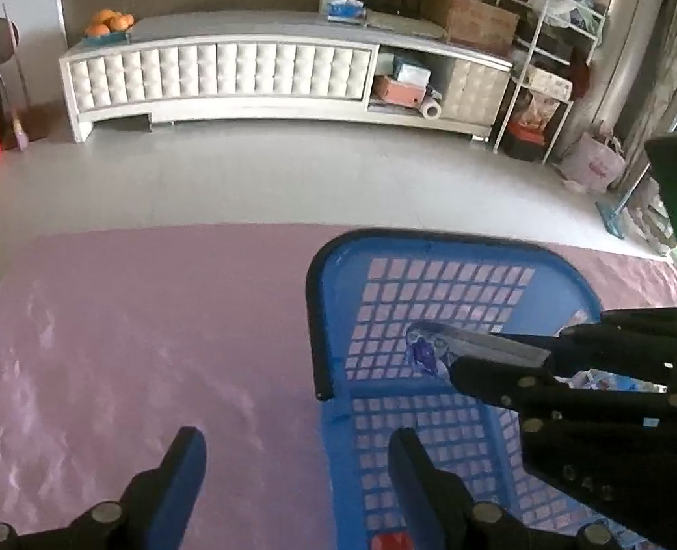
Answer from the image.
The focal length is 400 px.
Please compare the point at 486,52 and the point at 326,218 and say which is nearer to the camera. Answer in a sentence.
I'd say the point at 326,218.
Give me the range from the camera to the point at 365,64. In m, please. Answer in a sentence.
The point at 365,64 sits about 1.31 meters away.
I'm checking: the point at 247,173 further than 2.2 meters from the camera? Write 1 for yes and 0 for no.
0
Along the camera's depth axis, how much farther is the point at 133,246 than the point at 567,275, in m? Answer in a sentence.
Depth difference is 0.12 meters.
